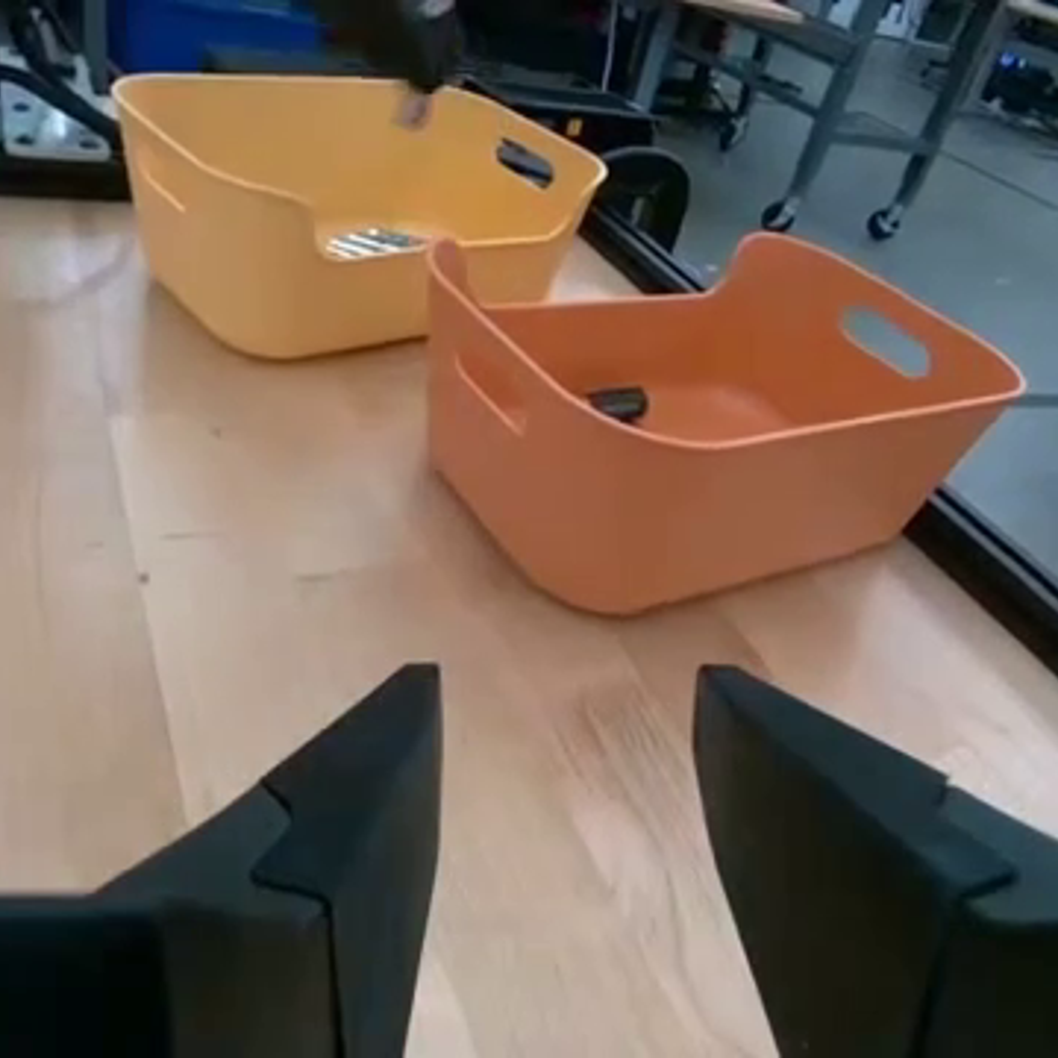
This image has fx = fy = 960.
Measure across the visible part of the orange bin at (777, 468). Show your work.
True size ≈ 19.3 cm
Edge pixels: (429, 432), (996, 412)
Apparent size = sqrt((996 - 429)^2 + (432 - 412)^2) = 567 px
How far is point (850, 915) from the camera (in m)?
0.07
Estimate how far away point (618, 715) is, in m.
0.28
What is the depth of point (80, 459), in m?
0.33
